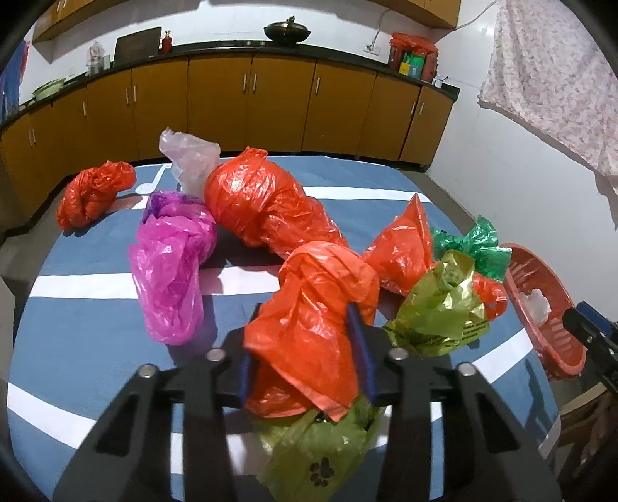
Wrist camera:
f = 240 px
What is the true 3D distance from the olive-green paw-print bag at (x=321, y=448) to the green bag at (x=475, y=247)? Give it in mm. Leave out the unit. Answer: 218
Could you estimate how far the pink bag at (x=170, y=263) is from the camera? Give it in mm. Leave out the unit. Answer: 122
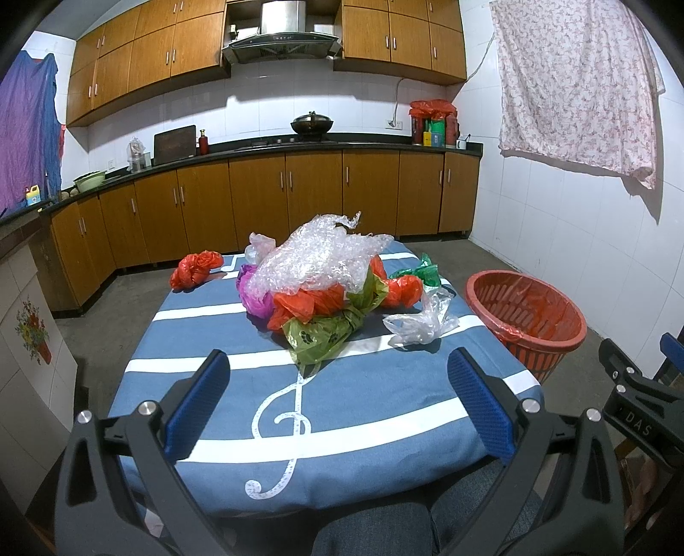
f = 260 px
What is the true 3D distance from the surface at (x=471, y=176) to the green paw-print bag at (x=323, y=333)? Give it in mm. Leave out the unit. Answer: 2055
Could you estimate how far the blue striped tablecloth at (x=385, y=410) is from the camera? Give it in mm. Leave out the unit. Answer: 245
